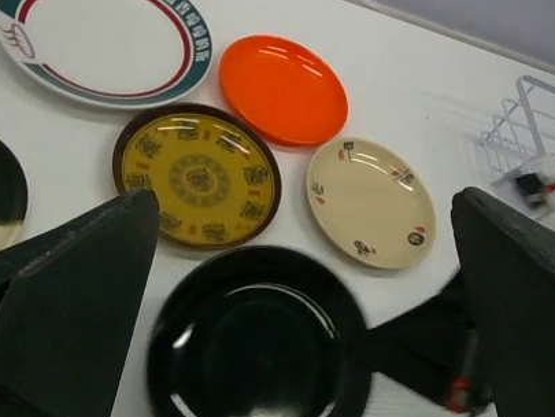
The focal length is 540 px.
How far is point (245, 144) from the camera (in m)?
0.521
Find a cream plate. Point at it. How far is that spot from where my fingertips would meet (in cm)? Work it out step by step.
Where the fingertips would meet: pixel (304, 196), depth ~ 14.9 cm
Cream plate: pixel (372, 206), depth ~ 55.7 cm
Forward = object depth - fingertip depth = 55.7 - 14.9 = 40.8 cm
Right of the fingertips ~ 5.4 cm
Down from the fingertips ~ 5.4 cm
Distance = sqrt(forward**2 + right**2 + down**2) = sqrt(40.8**2 + 5.4**2 + 5.4**2) = 41.5 cm
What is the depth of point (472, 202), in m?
0.134
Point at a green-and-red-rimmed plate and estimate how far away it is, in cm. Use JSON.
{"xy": [100, 30], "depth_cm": 52.3}
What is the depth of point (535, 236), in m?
0.104
